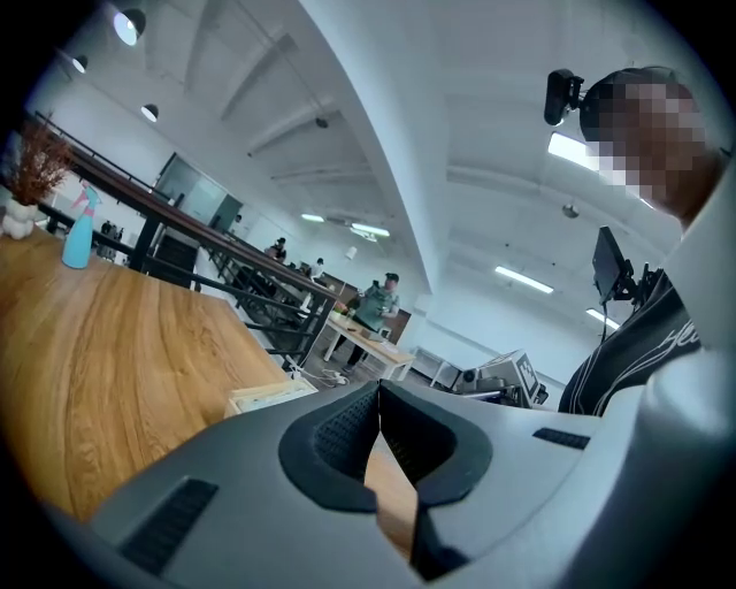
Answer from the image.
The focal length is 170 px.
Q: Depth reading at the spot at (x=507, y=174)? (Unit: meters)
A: roughly 2.23 meters
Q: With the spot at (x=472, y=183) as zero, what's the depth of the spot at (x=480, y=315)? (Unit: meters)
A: roughly 2.23 meters
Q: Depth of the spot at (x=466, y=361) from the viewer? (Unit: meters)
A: roughly 4.69 meters
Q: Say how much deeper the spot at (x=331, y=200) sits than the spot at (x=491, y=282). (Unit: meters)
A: roughly 0.81 meters
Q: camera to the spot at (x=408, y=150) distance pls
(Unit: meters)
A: roughly 1.74 meters
